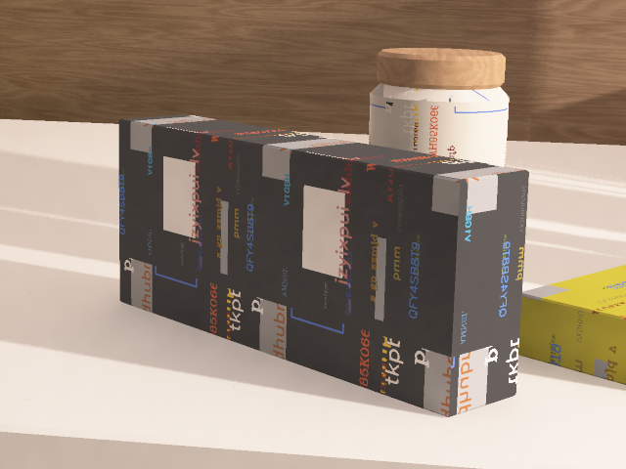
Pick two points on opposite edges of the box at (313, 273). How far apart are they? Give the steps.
True size ≈ 9.2 cm
Opposite edges: (299, 365), (336, 139)
Apparent size = √((336 − 299)² + (365 − 139)²) = 229 px
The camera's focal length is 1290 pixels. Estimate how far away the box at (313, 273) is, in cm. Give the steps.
Distance from the camera = focal length × true size / apparent size = 1290 × 9.2 / 229 = 51.8 cm
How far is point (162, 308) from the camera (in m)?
0.58
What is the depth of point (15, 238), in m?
0.73
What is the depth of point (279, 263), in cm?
51.5
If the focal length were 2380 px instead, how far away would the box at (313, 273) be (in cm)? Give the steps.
Distance from the camera = focal length × true size / apparent size = 2380 × 9.2 / 229 = 95.6 cm
